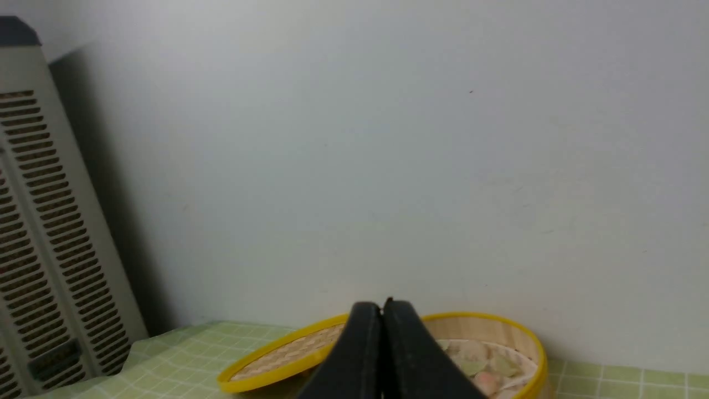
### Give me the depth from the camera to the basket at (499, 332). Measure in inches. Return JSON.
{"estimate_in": 28.9}

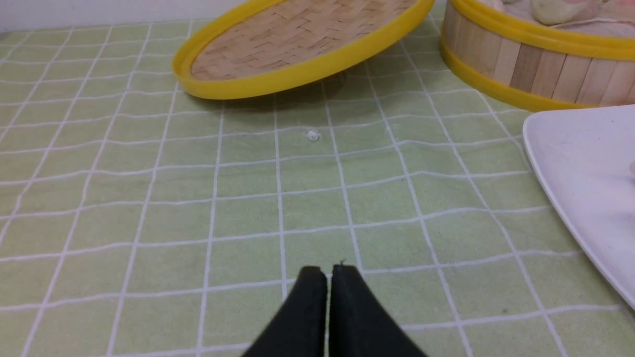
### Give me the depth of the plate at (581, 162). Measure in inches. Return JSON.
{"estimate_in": 13.8}

